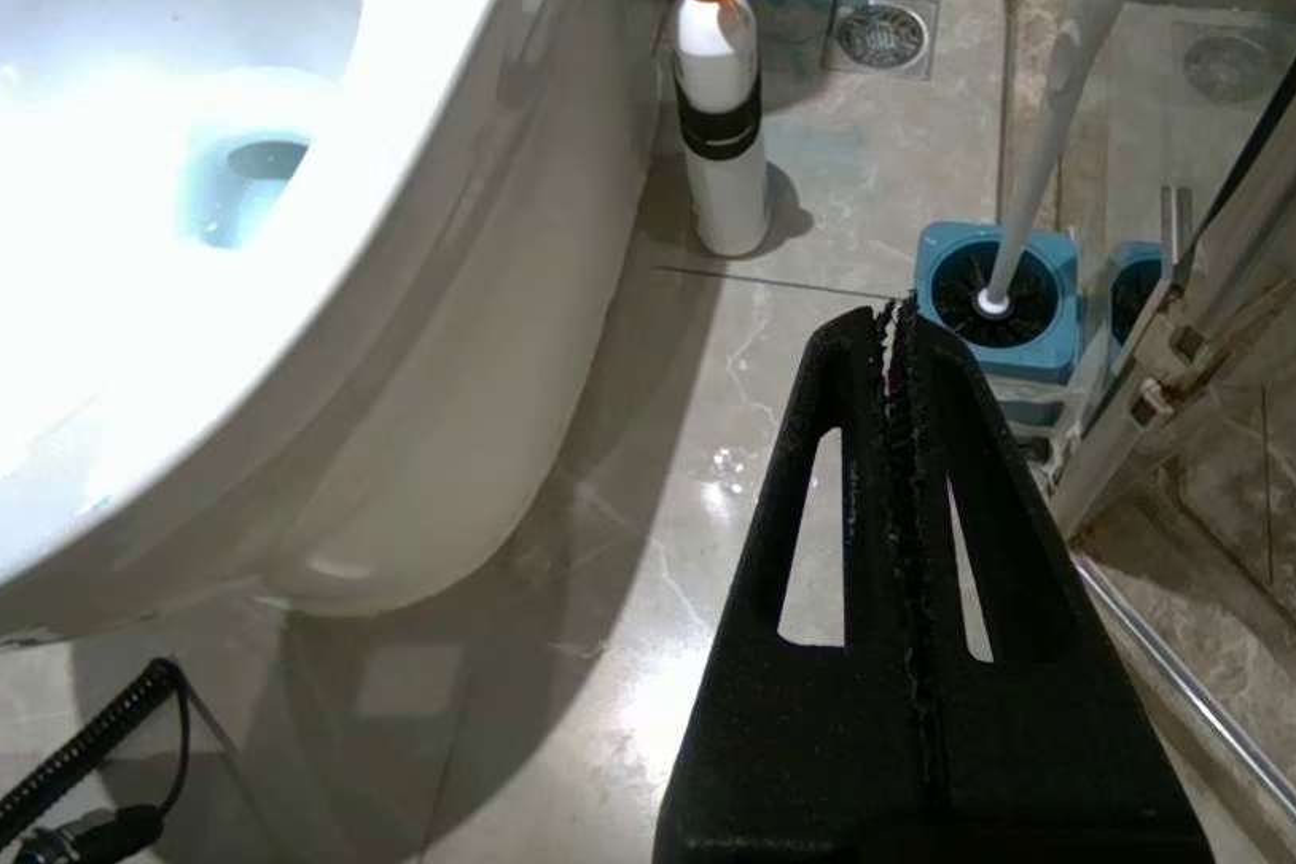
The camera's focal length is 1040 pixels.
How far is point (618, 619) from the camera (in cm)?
73.2
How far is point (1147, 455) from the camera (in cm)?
55.4
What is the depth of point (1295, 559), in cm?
71.4
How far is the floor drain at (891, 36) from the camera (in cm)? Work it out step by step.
Physical span ≈ 8.3 cm
Opposite edges: (836, 36), (924, 36)
Span in pixels = 924 - 836 = 88 px
Depth = focal length × physical span / span in pixels = 1040 × 8.3 / 88 = 98.1 cm
